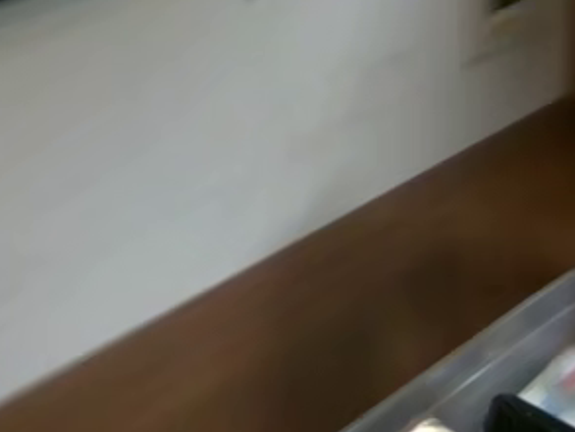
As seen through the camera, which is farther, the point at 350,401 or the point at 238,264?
the point at 238,264

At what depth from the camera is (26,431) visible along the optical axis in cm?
62.2

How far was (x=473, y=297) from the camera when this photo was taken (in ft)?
2.366

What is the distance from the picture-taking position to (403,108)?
0.905 metres

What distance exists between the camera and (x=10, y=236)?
600 millimetres

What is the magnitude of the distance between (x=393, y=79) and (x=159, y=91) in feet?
1.145

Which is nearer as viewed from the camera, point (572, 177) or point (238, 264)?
point (238, 264)

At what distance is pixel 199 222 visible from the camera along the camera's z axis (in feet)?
2.444

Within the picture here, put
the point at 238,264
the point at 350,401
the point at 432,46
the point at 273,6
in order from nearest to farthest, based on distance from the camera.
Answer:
the point at 350,401 < the point at 273,6 < the point at 238,264 < the point at 432,46

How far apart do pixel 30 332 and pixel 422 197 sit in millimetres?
548

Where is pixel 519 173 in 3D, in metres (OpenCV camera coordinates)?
(0.308, -0.058, 0.931)

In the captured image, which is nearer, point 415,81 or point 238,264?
point 238,264

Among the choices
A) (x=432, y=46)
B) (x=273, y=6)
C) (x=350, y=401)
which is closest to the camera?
(x=350, y=401)

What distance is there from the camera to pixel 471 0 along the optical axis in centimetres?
91.9

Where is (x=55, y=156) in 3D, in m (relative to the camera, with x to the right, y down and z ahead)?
(-0.230, -0.059, 0.605)

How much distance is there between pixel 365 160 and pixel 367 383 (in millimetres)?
352

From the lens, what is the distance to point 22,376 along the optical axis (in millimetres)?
657

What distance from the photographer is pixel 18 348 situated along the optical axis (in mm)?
643

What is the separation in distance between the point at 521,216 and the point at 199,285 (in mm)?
404

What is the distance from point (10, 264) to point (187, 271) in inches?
8.53

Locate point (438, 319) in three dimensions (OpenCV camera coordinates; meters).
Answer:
(0.152, 0.107, 0.697)

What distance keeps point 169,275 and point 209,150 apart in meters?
0.155

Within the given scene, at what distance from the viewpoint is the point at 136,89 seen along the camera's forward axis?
0.639 meters
